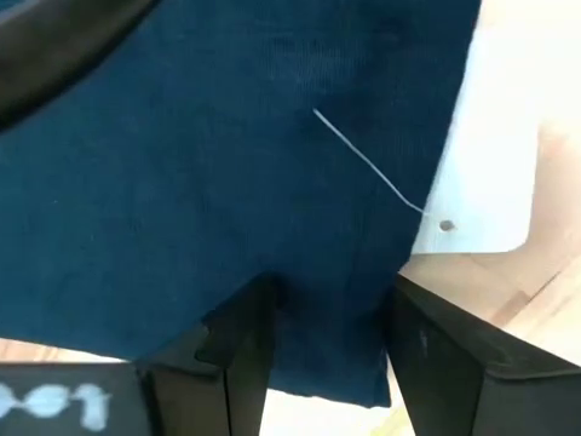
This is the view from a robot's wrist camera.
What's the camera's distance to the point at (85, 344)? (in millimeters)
That's 132 mm.

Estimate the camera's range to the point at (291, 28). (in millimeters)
93 mm from the camera.

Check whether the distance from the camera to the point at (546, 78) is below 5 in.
yes

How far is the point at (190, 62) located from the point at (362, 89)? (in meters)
That's roughly 0.044 m.

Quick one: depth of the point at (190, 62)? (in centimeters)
Estimated at 10.0 cm.

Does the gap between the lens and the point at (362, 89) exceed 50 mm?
yes

